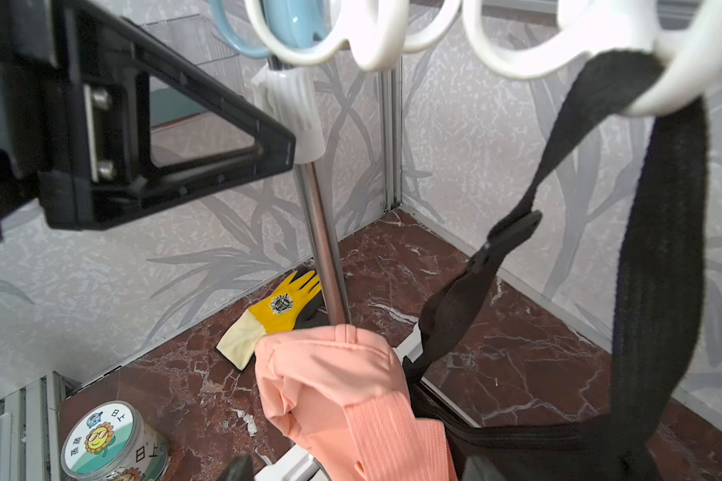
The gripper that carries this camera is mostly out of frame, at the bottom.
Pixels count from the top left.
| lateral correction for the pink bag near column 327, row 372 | left |
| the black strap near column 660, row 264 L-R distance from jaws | right: 0.099 m |
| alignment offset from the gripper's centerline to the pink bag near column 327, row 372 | left: 0.019 m and down: 0.064 m |
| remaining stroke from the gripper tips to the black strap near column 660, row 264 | 0.039 m |
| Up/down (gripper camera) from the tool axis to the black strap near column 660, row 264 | up |
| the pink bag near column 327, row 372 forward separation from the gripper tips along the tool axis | 0.109 m |
